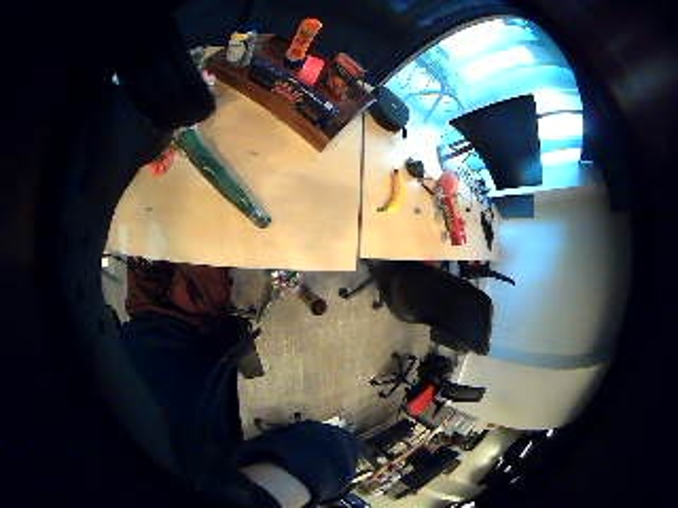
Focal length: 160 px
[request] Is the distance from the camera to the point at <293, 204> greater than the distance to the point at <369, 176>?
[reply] No
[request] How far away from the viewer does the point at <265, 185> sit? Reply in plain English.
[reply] The camera is 12.8 inches from the point at <265, 185>.
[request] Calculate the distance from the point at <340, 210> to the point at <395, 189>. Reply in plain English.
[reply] The distance is about 8.2 inches.
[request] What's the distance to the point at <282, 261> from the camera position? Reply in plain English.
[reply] Around 12.5 inches.
